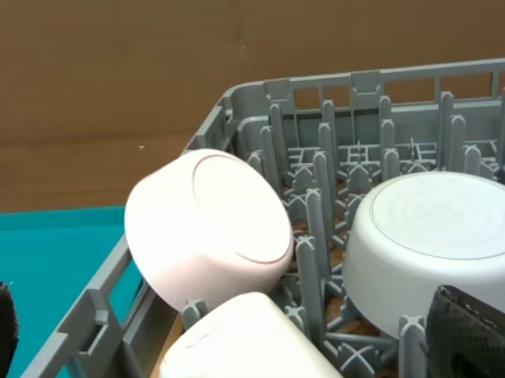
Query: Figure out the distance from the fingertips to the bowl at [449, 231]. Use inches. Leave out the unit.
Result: 7.0
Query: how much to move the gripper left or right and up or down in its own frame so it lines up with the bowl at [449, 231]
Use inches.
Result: right: 4.7, then down: 2.4
